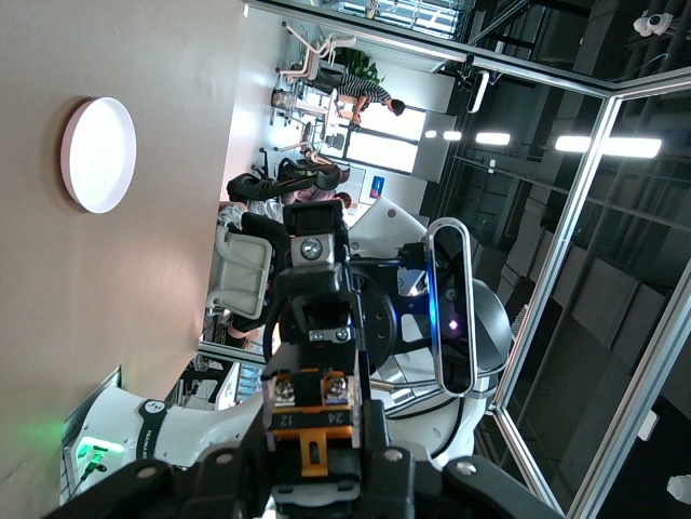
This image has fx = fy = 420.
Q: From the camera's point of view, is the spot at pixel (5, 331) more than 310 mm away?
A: yes
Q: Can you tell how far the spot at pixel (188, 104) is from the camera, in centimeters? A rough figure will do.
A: 102 cm from the camera.
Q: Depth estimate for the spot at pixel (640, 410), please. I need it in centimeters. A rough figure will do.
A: 114 cm from the camera.
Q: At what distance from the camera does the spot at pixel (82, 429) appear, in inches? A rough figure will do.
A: Looks like 32 in.
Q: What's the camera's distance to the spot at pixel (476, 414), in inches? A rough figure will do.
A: Close to 20 in.
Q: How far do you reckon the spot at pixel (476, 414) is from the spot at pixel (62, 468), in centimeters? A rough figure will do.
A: 78 cm or so.
